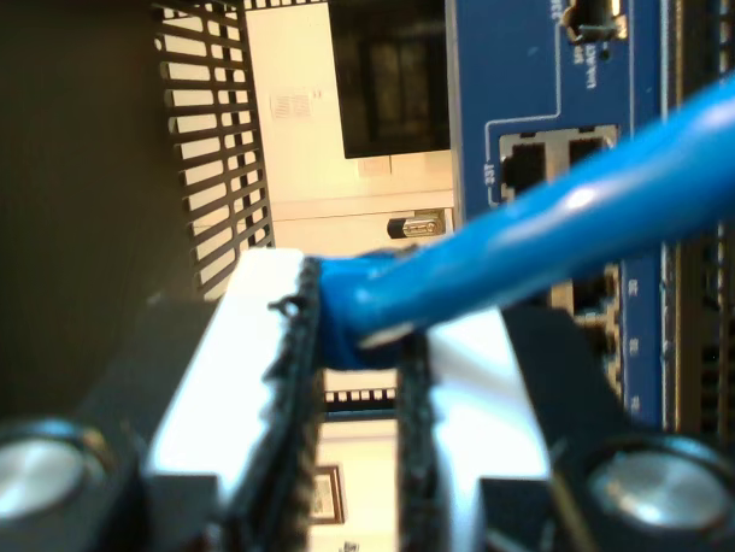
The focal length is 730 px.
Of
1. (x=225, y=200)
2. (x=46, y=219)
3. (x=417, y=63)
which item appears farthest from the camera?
(x=417, y=63)

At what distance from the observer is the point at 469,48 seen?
165mm

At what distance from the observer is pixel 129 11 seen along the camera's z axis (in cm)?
35.9

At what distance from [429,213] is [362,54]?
65.6cm

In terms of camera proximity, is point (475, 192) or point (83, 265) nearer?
point (475, 192)

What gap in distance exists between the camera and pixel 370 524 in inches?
126.87

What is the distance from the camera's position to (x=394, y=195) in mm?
2844

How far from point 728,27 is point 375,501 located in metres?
3.220

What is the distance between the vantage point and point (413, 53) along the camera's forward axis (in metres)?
2.677

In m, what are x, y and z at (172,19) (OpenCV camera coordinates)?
(-0.108, -0.142, 0.411)

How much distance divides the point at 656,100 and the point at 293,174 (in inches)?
107.85

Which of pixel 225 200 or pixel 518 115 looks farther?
pixel 225 200

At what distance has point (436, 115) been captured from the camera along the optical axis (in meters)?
2.739

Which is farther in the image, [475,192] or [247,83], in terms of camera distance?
[247,83]

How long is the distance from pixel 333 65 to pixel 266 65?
25.1 cm

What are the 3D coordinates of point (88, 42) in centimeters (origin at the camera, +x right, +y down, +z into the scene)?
(-11.9, -9.9, 31.7)

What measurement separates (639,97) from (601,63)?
0.011m

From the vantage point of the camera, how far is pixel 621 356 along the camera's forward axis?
0.590 feet

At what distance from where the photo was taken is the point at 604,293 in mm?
178

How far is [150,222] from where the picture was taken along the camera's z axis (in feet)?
1.189

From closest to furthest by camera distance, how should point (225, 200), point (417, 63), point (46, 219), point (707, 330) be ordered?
point (707, 330)
point (46, 219)
point (225, 200)
point (417, 63)

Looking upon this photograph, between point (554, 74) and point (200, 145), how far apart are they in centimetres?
31.2

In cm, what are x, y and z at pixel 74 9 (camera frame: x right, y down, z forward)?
(-12.1, -11.0, 30.7)
